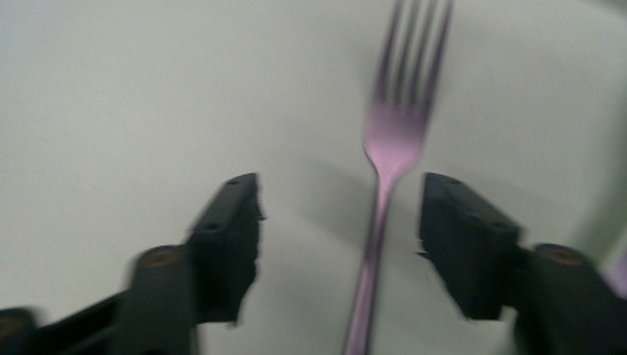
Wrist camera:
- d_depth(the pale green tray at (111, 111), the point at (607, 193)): 32 millimeters.
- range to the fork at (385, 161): 133 millimeters.
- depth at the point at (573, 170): 122 millimeters.
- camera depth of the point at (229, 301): 71 millimeters.
